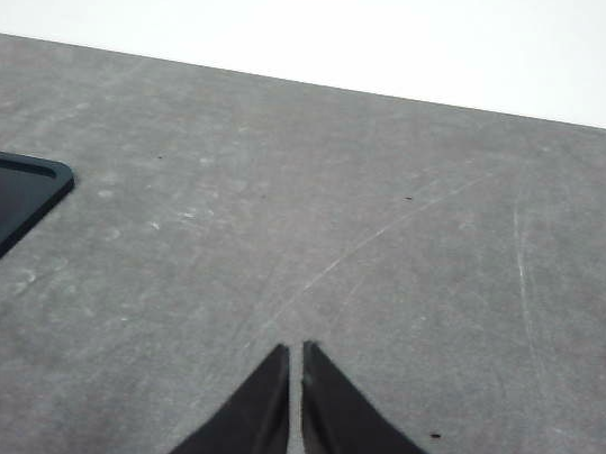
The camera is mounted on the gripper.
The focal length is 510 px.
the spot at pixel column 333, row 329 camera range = 12 in
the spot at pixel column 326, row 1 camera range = 25 in
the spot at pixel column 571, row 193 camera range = 20 in
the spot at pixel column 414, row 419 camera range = 10 in
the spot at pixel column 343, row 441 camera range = 3 in
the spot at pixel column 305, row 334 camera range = 12 in
